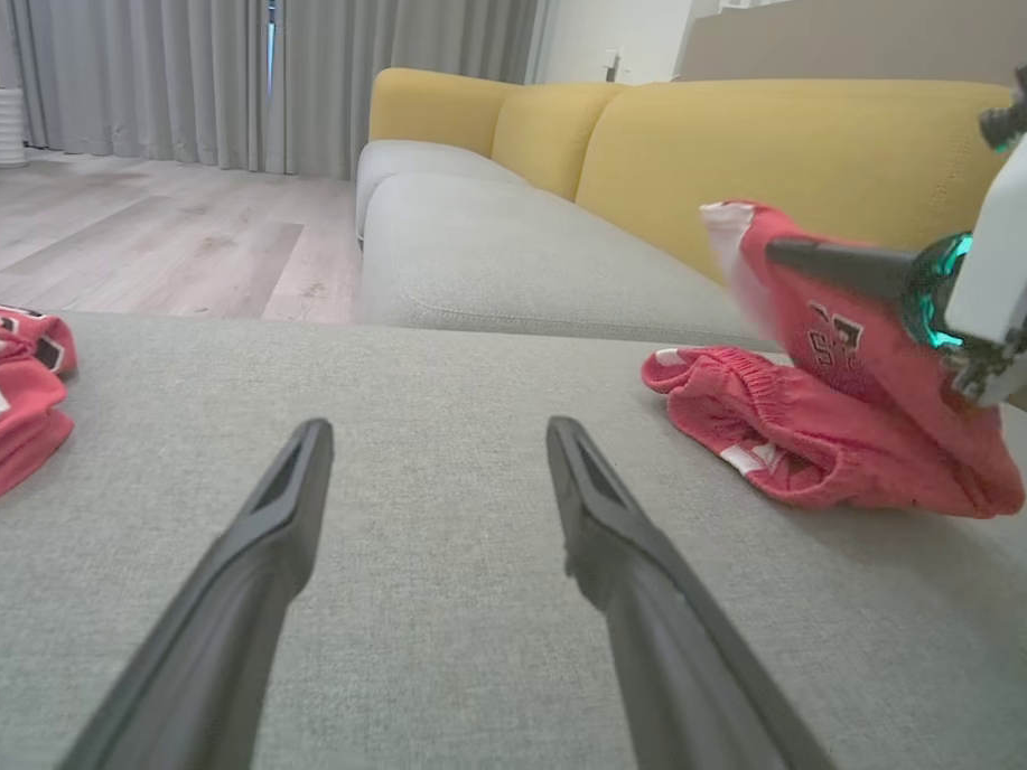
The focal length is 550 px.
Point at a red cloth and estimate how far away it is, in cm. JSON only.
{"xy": [846, 426], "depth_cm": 27.0}
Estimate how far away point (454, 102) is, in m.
2.637
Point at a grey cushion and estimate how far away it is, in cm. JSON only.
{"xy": [493, 259], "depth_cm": 77.0}
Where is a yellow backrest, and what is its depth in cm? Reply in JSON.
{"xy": [856, 152], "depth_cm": 71.8}
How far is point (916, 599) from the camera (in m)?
0.245
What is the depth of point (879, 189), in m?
0.679
